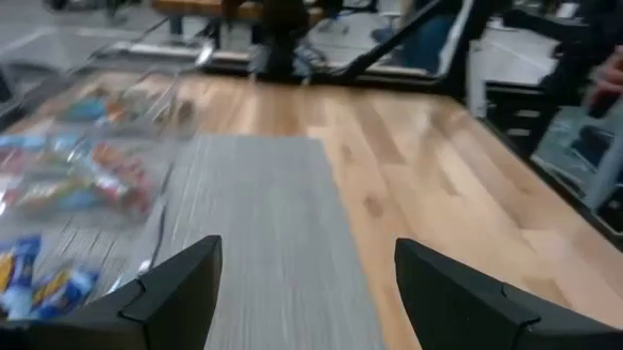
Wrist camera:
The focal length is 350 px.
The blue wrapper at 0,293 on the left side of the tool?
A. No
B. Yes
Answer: B.
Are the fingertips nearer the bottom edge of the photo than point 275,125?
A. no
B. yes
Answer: B.
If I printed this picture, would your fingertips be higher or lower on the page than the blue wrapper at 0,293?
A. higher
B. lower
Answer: A.
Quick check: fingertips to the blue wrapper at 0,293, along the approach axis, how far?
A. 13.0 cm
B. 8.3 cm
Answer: B.
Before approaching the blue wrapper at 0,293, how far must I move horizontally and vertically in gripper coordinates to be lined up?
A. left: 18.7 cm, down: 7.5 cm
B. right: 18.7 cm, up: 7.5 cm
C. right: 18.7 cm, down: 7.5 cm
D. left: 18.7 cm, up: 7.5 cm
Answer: A.
